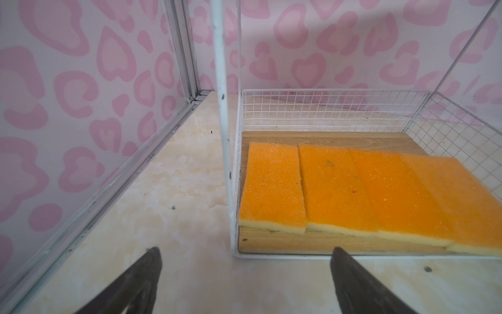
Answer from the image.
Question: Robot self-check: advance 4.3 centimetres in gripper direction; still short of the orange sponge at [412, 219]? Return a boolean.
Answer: True

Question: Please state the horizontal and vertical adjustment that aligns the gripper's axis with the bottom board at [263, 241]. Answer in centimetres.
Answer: 2.2 centimetres right, then 6.8 centimetres down

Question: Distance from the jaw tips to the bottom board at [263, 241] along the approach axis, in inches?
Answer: 2.6 inches

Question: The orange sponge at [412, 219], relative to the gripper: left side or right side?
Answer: Right

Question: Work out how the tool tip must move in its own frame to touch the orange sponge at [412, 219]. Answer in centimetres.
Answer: 17.3 centimetres right, then 4.5 centimetres down, then 6.9 centimetres forward

